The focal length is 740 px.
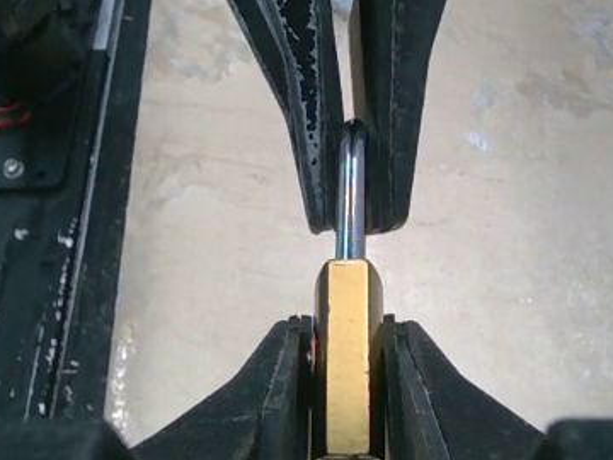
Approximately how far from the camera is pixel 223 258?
0.500 meters

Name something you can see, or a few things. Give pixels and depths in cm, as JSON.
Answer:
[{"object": "lock", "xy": [348, 365], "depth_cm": 11.7}]

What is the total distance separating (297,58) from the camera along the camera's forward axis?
0.137 m

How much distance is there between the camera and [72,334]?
48.3 cm

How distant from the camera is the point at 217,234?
50.9cm

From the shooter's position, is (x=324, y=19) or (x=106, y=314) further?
(x=106, y=314)

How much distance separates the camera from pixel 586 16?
1.887ft

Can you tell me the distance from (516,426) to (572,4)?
0.574m

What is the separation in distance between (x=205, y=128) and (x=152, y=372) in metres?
0.184

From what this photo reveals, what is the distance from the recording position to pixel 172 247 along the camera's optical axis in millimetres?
507

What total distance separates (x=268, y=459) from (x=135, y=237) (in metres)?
0.449

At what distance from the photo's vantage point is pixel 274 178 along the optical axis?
0.526m

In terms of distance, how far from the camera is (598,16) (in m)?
0.574

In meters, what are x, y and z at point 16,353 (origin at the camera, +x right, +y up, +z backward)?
(-0.178, -0.075, -0.476)

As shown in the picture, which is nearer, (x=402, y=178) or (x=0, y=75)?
(x=402, y=178)

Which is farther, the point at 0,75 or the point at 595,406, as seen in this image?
the point at 0,75

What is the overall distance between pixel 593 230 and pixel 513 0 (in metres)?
0.218

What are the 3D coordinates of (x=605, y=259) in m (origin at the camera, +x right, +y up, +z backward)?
(0.196, -0.019, -0.475)
